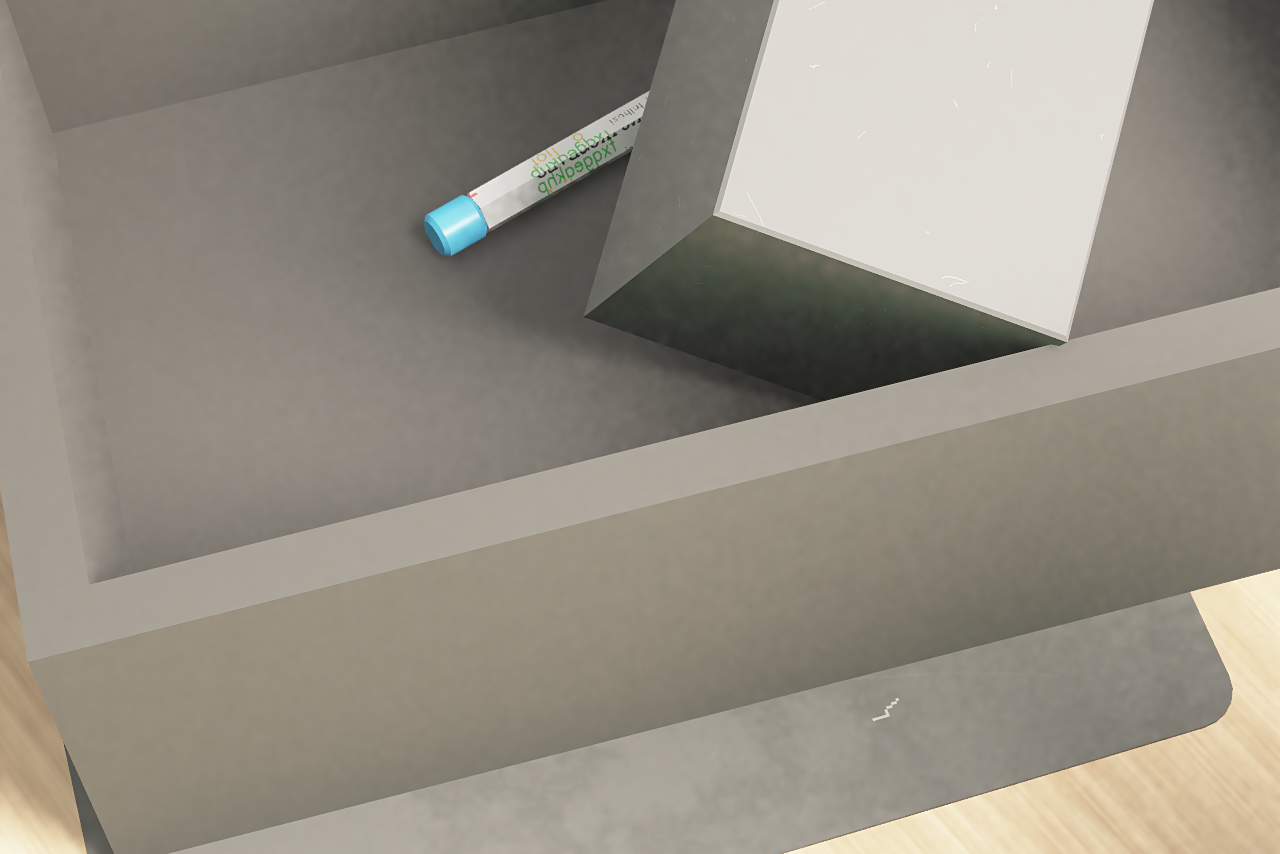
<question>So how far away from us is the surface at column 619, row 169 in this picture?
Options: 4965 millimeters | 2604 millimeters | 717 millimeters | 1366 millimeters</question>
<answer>717 millimeters</answer>
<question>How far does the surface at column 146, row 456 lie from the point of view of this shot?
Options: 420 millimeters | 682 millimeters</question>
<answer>682 millimeters</answer>
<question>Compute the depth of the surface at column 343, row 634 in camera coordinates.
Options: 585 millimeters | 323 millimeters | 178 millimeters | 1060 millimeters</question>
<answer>585 millimeters</answer>
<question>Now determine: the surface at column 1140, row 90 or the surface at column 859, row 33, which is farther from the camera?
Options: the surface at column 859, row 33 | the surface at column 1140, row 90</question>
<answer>the surface at column 1140, row 90</answer>
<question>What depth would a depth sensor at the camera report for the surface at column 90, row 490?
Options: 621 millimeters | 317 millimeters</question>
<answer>621 millimeters</answer>
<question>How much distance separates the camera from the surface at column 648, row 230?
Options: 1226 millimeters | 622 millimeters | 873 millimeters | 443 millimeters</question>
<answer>622 millimeters</answer>
